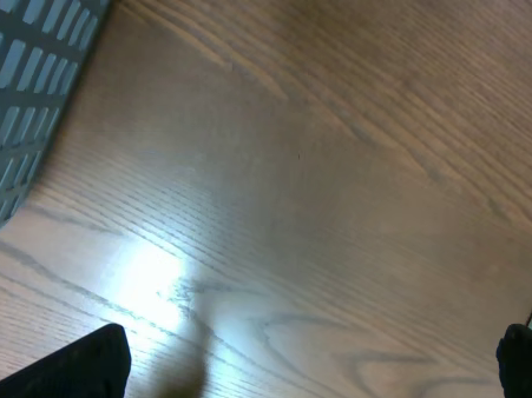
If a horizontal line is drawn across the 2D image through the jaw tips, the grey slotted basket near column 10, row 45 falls above it.
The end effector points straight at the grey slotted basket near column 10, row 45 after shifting 5.9 inches left and 2.5 inches up.
